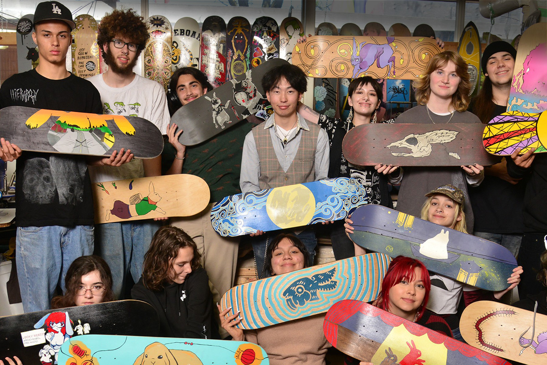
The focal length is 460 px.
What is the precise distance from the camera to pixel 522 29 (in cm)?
343

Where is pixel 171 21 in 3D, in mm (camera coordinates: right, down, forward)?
(-842, -1324, 3793)

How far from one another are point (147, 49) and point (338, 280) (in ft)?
7.41

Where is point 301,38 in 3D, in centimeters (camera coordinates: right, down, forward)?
(17, -87, 279)

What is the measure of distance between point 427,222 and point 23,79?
6.34 feet

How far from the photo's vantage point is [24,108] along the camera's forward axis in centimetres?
203

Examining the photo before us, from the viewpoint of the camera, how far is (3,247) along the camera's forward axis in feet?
9.43

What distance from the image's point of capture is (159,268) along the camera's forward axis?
82.1 inches

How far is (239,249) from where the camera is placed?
2.70 metres

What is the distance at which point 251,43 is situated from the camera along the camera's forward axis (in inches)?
134

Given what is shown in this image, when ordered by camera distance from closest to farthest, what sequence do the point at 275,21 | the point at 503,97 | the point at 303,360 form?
the point at 303,360
the point at 503,97
the point at 275,21

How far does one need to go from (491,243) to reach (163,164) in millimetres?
1815

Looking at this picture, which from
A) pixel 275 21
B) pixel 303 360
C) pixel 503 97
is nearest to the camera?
pixel 303 360

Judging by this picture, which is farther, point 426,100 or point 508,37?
point 508,37

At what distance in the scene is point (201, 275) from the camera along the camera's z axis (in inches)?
84.6

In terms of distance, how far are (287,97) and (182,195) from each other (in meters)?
0.76

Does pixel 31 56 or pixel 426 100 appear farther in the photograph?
pixel 31 56

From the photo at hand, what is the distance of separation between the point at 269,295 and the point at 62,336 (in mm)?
847

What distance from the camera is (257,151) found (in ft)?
8.02

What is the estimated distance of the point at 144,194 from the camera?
8.05 ft

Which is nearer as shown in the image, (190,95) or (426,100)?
(426,100)

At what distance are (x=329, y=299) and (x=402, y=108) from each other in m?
2.30

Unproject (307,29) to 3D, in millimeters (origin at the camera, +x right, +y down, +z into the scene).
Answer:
(261, -1194, 3594)
